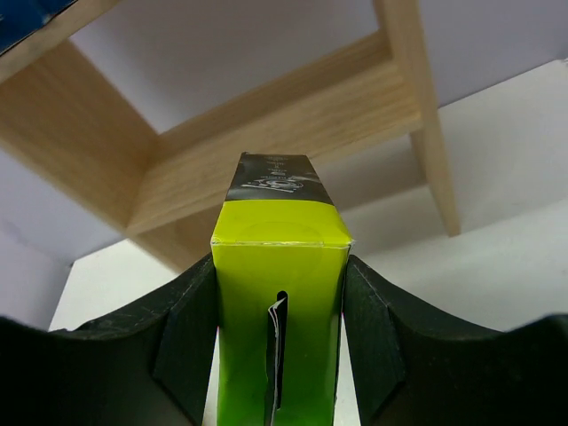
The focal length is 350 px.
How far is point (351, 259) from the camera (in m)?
0.130
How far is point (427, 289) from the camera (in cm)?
44.2
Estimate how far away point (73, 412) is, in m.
0.052
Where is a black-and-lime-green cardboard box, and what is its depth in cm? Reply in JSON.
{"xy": [280, 241], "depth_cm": 12.5}
